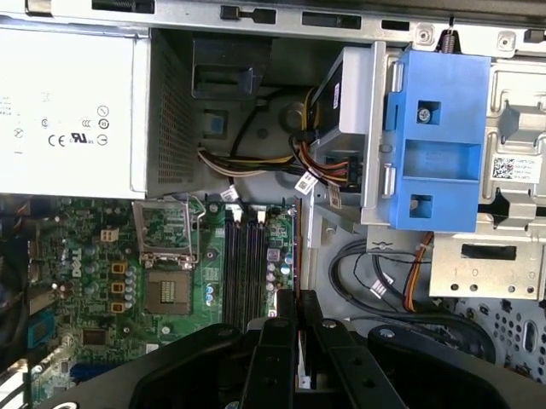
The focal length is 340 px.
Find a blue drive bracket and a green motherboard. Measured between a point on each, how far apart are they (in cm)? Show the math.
Blue drive bracket: pixel (437, 114), depth ≈ 15.5 cm
Green motherboard: pixel (128, 297), depth ≈ 30.1 cm
Offset across the image ≈ 24.1 cm
Depth offset = 30.1 - 15.5 = 14.6 cm
Distance = sqrt(offset across the image^2 + depth offset^2) = sqrt(24.1^2 + 14.6^2) = 28.2 cm
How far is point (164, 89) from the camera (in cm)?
18.3
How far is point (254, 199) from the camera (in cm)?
31.7
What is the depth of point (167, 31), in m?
0.174
